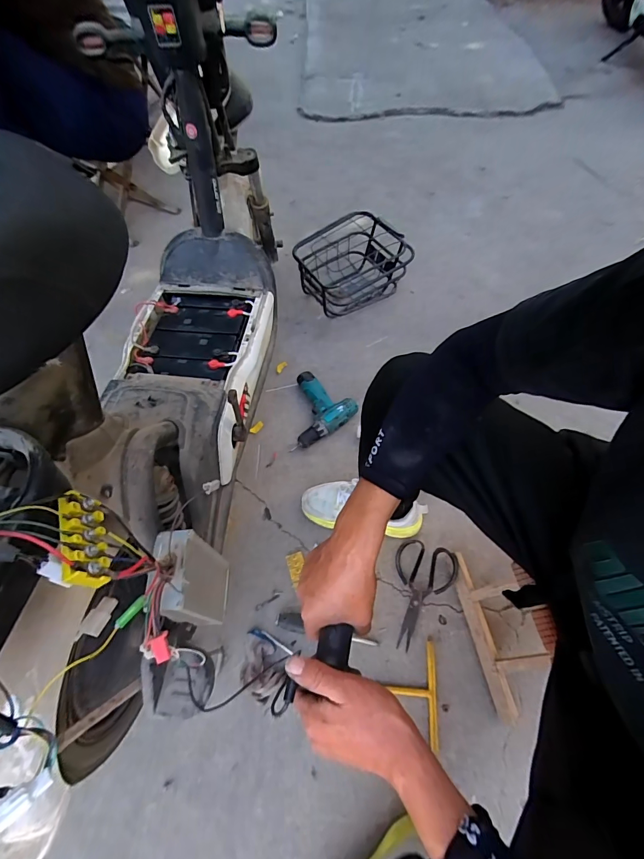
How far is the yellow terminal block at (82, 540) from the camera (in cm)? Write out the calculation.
Endpoints: (75, 491), (91, 589)
Actual size ≈ 8.2 cm
Size in pixels = √((91 − 75)² + (589 − 491)²) = 99 px
Focal length ≈ 370 px
Distance = focal length × actual size ÷ size in pixels = 370 × 8.2 ÷ 99 = 30.6 cm
